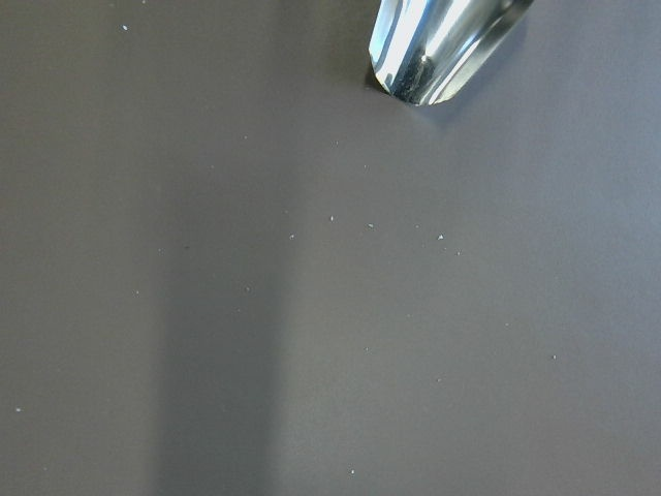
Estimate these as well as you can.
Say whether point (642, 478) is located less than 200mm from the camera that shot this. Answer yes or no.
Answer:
no
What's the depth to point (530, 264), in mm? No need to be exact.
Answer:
352mm
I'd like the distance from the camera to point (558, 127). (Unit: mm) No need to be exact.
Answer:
347mm
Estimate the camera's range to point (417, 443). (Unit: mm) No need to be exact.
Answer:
361mm
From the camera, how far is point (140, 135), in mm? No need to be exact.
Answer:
355mm
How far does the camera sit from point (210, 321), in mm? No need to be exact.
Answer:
361mm
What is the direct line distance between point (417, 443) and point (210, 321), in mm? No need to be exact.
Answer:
182mm
